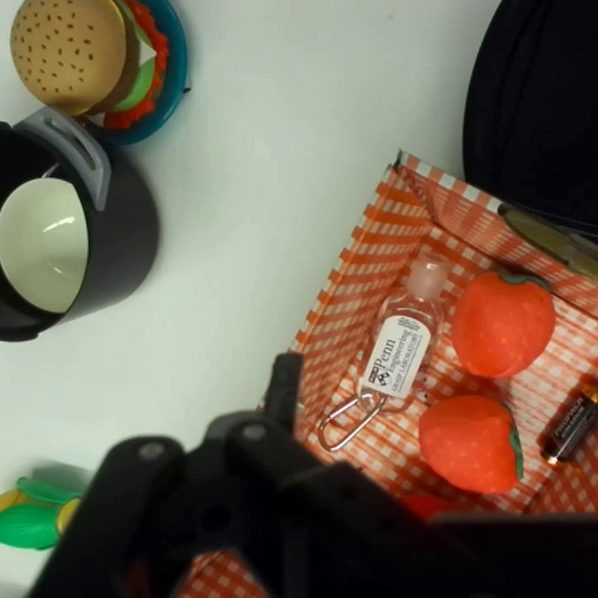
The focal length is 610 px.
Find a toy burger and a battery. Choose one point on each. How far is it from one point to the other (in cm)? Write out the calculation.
Toy burger: pixel (100, 48), depth ≈ 31.4 cm
Battery: pixel (575, 424), depth ≈ 32.4 cm
Difference across the image ≈ 31.6 cm
Depth difference = 32.4 - 31.4 = 1.0 cm
Total distance = √(difference across the image² + depth difference²) = √(31.6² + 1.0²) = 31.6 cm
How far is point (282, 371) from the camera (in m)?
0.145
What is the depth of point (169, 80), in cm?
35.5
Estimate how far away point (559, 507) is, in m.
0.320
